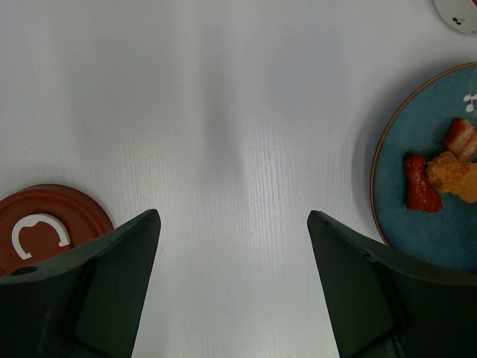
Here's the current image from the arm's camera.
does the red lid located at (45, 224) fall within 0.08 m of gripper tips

No

